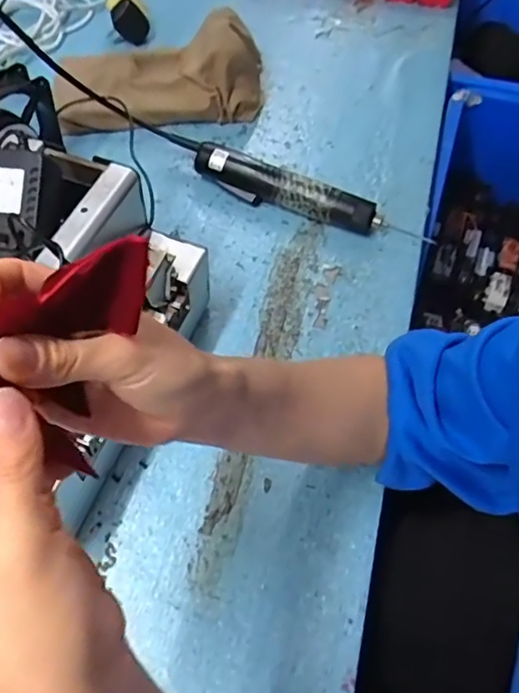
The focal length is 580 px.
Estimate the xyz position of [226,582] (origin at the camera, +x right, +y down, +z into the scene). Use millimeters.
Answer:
(-24, 166, 417)

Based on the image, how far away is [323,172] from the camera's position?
64.0cm

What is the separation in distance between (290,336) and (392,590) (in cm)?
22.0

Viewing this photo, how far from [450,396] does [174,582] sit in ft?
0.76

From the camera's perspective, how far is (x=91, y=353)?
0.23 metres

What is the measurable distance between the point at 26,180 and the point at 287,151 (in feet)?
1.18

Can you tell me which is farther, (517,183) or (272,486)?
(517,183)

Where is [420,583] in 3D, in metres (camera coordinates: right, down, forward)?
(0.122, 0.180, 0.458)

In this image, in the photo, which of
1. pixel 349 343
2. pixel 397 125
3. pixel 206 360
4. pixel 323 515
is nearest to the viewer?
pixel 206 360

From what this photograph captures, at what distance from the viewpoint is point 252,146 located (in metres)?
0.66

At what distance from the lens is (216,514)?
0.44 m

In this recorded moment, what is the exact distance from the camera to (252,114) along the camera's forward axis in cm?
69.2

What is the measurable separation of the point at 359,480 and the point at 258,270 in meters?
0.23

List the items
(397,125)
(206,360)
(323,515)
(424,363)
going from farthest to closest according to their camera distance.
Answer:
(397,125)
(323,515)
(424,363)
(206,360)

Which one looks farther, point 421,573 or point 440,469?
point 421,573

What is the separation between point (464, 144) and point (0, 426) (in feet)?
2.54

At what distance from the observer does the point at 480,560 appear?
1.475 feet

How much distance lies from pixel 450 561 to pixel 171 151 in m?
0.49

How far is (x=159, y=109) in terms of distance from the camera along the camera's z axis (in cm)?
66.0

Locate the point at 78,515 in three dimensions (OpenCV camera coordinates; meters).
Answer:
(-0.137, 0.127, 0.436)

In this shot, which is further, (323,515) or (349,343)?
(349,343)

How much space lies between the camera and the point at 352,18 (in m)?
0.81

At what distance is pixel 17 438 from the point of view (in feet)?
0.64
